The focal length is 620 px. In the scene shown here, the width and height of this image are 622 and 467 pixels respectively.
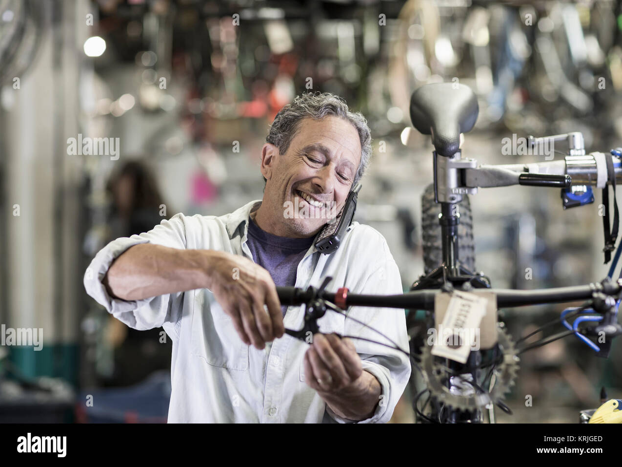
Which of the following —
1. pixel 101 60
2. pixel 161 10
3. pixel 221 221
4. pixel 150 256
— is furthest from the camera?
pixel 101 60

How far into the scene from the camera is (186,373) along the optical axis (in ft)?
3.55

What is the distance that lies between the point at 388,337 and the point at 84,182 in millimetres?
2524

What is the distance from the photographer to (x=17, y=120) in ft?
9.77

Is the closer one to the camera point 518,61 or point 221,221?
point 221,221

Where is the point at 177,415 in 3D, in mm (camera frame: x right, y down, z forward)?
(-232, 316, 1070)

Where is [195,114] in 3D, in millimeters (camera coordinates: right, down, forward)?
(-624, -641, 3317)

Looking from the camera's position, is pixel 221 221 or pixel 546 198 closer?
pixel 221 221

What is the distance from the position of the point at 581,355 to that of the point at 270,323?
357cm

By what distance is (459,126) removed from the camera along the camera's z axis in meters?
1.01

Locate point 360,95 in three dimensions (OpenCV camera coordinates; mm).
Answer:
(258, -716, 3186)

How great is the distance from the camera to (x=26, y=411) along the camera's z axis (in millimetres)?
2482

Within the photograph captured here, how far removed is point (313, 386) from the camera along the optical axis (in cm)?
89

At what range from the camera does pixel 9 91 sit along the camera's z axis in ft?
9.33

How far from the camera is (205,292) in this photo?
43.0 inches

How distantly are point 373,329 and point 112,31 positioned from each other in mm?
3111

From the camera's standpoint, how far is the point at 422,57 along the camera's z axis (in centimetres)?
292

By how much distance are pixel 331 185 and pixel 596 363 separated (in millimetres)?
3412

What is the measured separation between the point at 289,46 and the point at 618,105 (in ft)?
5.77

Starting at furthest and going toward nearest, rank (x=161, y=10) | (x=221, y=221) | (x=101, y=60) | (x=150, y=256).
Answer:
(x=101, y=60)
(x=161, y=10)
(x=221, y=221)
(x=150, y=256)

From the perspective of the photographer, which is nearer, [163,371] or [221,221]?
[221,221]

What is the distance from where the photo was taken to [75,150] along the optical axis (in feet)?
9.83

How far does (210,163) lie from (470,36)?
1696 millimetres
